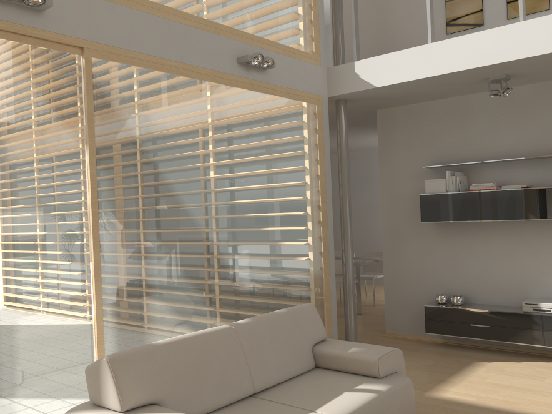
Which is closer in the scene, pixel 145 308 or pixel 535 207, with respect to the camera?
pixel 145 308

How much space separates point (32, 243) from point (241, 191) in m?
1.83

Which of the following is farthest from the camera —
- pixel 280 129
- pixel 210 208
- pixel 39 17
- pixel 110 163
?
pixel 280 129

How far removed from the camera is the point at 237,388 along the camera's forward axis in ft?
10.6

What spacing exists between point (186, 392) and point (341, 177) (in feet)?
11.2

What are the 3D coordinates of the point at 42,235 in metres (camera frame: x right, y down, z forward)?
(-1.42, 0.17, 3.37)

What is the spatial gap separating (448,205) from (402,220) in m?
0.76

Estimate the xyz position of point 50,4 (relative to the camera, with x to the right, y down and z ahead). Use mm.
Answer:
(-1333, -1198, 3317)

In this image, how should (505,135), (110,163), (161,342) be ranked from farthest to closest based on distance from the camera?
(505,135) > (110,163) > (161,342)

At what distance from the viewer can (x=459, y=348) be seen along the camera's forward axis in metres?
5.84

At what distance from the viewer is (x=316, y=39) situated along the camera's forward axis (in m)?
5.63

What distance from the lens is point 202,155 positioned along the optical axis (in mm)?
4369

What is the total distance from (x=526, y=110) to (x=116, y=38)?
3.99 metres

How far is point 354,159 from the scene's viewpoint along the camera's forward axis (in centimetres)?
1124

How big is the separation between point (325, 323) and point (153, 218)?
2.37 m

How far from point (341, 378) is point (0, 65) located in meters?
2.82

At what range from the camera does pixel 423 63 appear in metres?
5.06

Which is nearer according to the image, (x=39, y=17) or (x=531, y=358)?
(x=39, y=17)

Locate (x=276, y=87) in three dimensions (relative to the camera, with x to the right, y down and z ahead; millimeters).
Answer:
(9, -1103, 5112)

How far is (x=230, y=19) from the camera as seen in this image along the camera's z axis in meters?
4.68

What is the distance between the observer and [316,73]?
5.60m

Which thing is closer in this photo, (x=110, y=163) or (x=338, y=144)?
(x=110, y=163)

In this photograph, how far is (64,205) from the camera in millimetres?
3493
